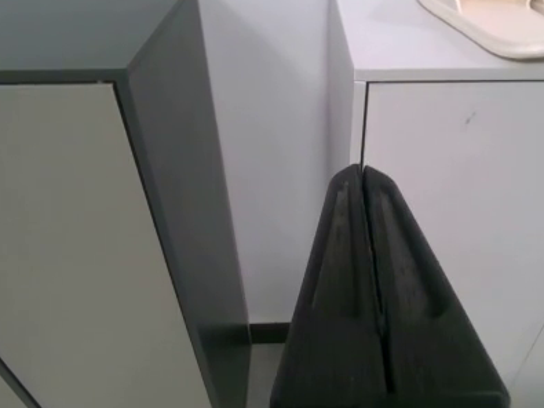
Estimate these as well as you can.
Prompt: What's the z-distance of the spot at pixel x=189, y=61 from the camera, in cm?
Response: About 47.9 cm.

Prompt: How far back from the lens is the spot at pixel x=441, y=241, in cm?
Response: Approximately 42.6 cm.

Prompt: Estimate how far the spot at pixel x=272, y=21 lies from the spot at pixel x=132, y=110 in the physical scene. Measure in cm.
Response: Looks like 26.5 cm.

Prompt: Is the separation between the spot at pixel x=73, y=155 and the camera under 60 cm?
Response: yes

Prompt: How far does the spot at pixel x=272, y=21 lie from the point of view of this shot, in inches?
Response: About 20.8 in.

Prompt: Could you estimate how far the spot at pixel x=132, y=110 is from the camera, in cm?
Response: I'd say 33.1 cm.

